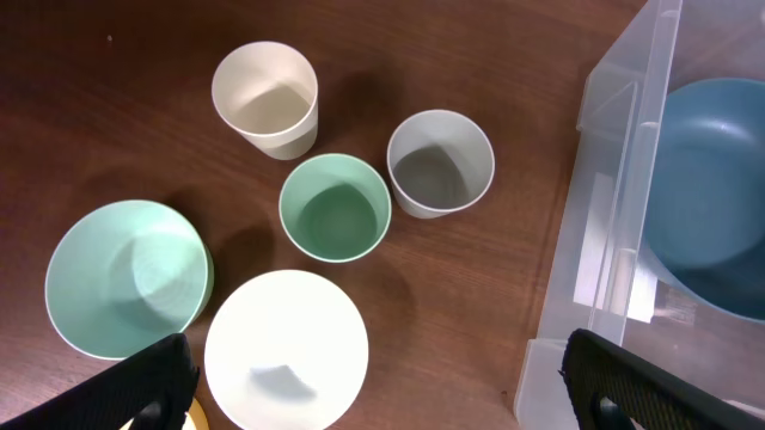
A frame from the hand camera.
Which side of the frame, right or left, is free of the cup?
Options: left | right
right
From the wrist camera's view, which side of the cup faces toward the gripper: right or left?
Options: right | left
right
